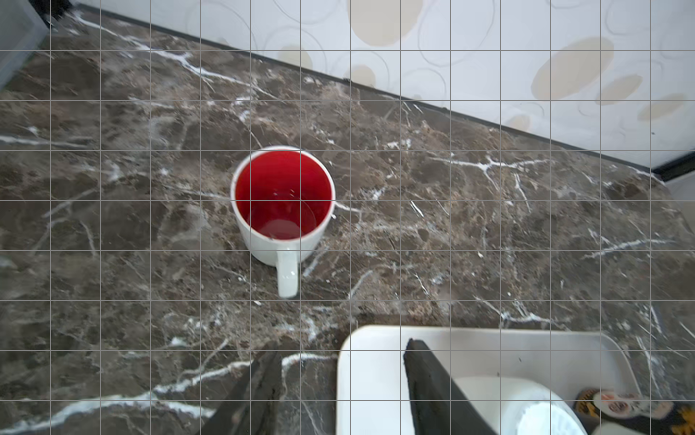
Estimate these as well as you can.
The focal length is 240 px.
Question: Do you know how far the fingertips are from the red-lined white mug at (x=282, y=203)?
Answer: 19.5cm.

